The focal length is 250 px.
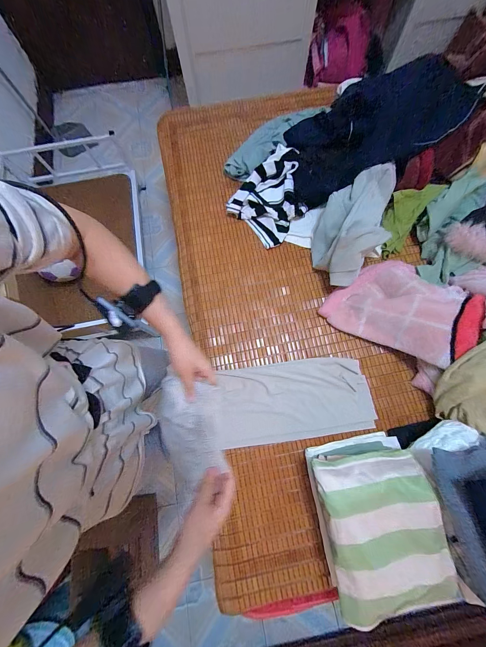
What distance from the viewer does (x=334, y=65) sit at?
1.727 m

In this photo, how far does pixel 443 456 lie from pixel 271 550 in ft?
1.652

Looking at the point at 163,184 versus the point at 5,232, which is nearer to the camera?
the point at 5,232

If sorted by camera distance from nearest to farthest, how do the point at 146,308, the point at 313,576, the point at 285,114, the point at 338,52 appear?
the point at 146,308, the point at 313,576, the point at 285,114, the point at 338,52

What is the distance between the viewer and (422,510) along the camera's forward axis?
1.773ft

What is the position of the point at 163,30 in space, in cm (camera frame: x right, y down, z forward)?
(-46.5, -172.5, 142.2)

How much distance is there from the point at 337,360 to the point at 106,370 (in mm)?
639

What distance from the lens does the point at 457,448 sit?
1.959 ft

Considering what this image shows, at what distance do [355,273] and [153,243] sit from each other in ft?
4.056

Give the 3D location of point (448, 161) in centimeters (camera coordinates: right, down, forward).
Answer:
(69.8, -55.1, 80.9)

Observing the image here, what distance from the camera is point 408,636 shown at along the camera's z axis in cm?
93.9

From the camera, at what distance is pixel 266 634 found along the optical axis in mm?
1061

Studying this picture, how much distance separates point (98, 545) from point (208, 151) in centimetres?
126.1

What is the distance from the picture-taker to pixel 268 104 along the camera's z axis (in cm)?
111.5

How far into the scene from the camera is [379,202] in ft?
2.571

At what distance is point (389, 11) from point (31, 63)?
2287 millimetres

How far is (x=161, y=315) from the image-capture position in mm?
388

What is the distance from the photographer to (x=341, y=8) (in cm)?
142.4

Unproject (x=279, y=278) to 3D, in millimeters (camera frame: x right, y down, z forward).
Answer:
(131, -160, 863)

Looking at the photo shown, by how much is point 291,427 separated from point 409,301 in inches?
20.25

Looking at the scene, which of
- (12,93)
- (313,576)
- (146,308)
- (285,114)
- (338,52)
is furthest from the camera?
(338,52)

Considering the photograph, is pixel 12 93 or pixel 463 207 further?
pixel 12 93

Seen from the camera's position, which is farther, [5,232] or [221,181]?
[221,181]
